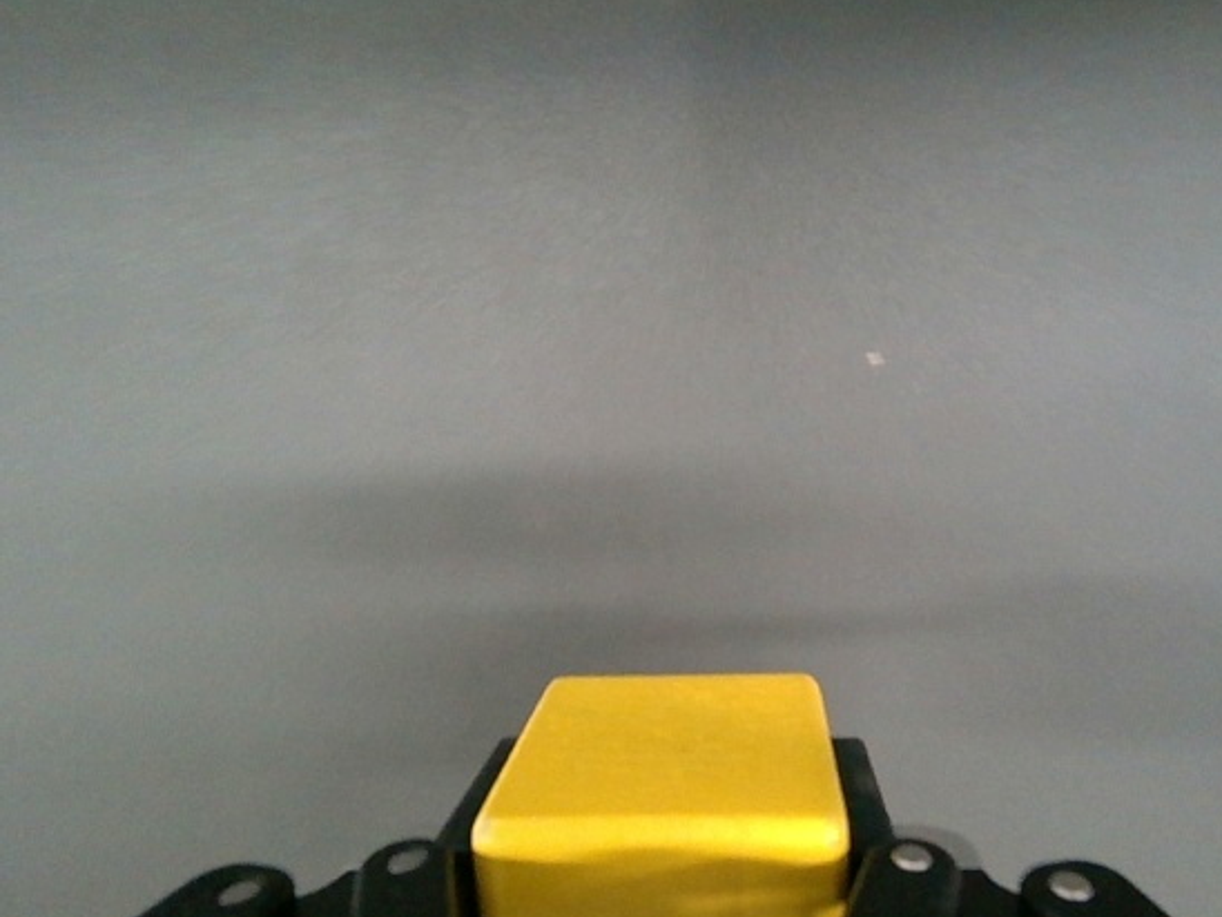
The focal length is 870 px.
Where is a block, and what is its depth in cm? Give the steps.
Location: (661, 808)
Endpoints: (471, 847), (848, 847)
Apparent size = 848 - 471 = 377 px
Actual size ~ 5.0 cm
Distance from the camera = focal length * actual size / apparent size = 870 * 5.0 / 377 = 11.5 cm
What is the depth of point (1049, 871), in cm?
11.1
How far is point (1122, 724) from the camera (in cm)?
30.2
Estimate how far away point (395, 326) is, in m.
0.289
